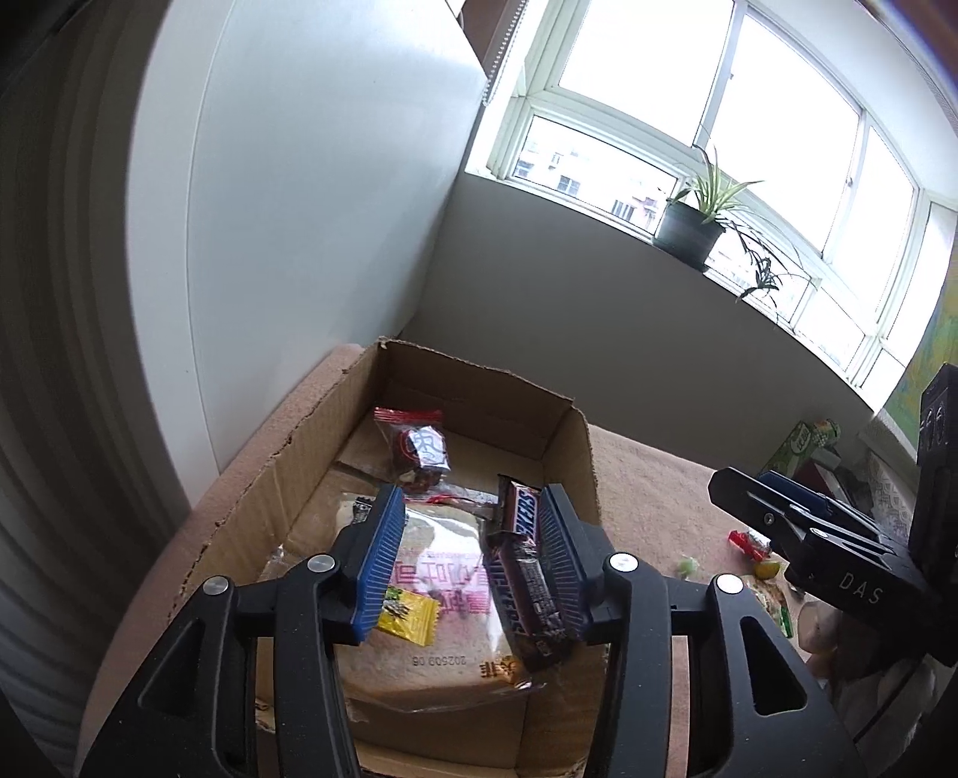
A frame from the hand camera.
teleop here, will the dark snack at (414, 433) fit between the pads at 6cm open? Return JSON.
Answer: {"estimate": true}
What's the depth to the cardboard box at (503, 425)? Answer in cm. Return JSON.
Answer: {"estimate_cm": 29.4}
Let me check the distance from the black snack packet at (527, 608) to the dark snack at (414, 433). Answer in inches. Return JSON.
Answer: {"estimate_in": 5.1}
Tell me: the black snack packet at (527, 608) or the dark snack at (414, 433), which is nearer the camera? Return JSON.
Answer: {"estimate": "black snack packet"}
